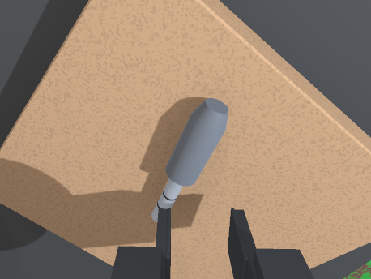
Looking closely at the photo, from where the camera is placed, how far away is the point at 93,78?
0.362ft

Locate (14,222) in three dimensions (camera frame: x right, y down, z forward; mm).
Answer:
(-117, 57, 209)

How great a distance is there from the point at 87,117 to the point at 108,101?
0.013 metres

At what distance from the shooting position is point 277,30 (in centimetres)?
12.0

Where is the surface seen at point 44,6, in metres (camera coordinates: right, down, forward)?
(-0.058, -0.054, 0.121)

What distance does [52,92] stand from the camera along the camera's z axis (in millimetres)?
115

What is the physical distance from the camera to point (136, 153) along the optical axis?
0.426ft

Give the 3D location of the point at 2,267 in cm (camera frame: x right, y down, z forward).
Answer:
(-14.6, 10.2, 24.5)

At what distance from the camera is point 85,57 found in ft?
0.347

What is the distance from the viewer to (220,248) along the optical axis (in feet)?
0.531

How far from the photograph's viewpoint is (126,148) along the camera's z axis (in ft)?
0.422

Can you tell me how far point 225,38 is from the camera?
0.098 m

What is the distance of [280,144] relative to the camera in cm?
12.1
